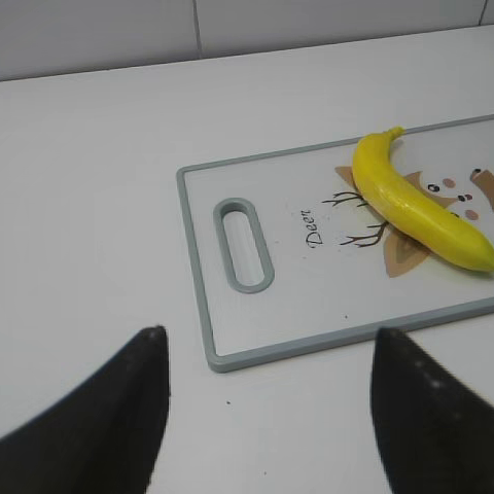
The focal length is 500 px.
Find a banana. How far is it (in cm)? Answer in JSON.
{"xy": [420, 204], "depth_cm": 43.1}
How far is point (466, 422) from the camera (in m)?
0.084
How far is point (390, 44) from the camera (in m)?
0.685
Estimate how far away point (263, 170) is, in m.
0.518
